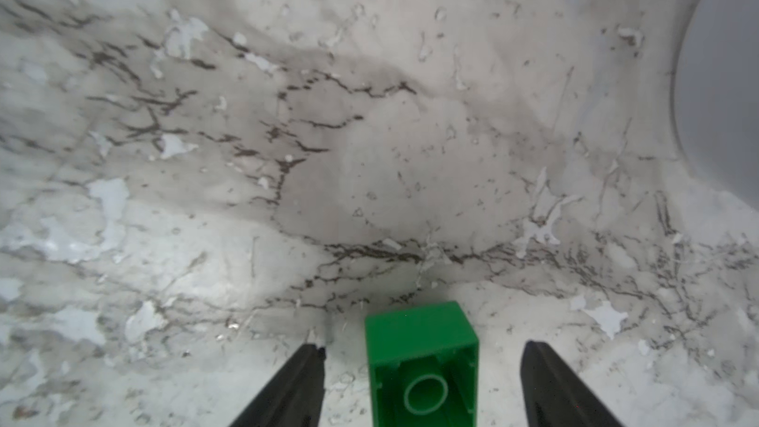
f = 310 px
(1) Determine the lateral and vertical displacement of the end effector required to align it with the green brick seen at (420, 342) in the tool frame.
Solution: right: 0.1cm, then up: 1.0cm
